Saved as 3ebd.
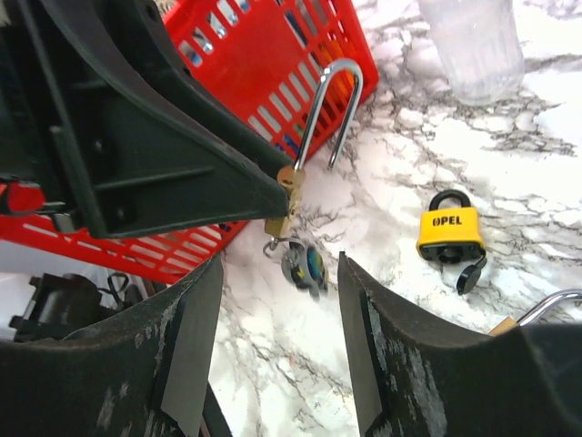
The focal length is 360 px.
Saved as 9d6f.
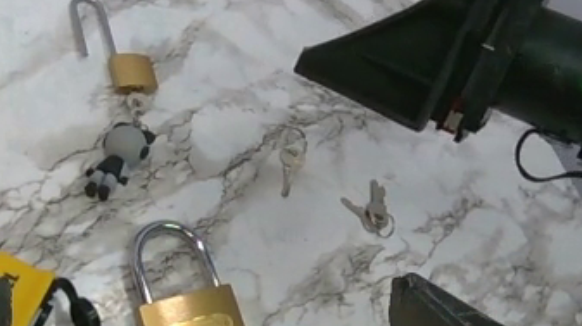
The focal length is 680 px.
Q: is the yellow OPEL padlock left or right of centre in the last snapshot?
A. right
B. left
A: B.
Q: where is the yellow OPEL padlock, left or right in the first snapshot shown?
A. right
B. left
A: A.
